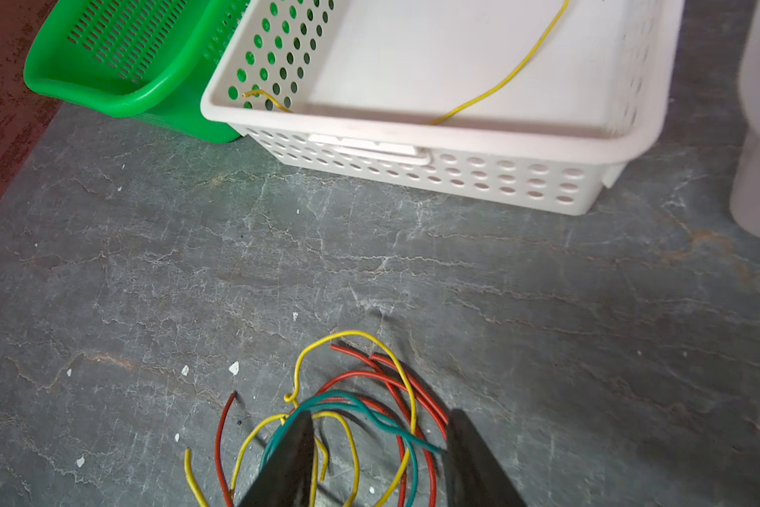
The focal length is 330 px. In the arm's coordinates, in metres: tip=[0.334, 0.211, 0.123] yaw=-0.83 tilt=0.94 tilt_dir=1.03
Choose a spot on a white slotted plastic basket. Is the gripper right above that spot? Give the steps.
White slotted plastic basket: pixel (375, 37)
Going straight down, the gripper lands at: (446, 419)
Gap right in the picture ≈ -0.038 m
Gap up in the picture ≈ 0.289 m
Picture right, in the arm's axes = (cos(yaw), sin(yaw)) = (cos(-0.83), sin(-0.83)) = (0.675, -0.738)
Picture up, in the arm's axes = (-sin(yaw), cos(yaw)) = (0.738, 0.675)
Move = gap right × picture right + gap up × picture up = -0.038 × (0.675, -0.738) + 0.289 × (0.738, 0.675) = (0.188, 0.223) m
New position = tip + move = (0.334, 0.211) + (0.188, 0.223) = (0.522, 0.434) m
Distance to move = √(0.188² + 0.223²) = 0.292 m
Lined up (within 0.02 m)? 0.292 ≥ 0.02, so no
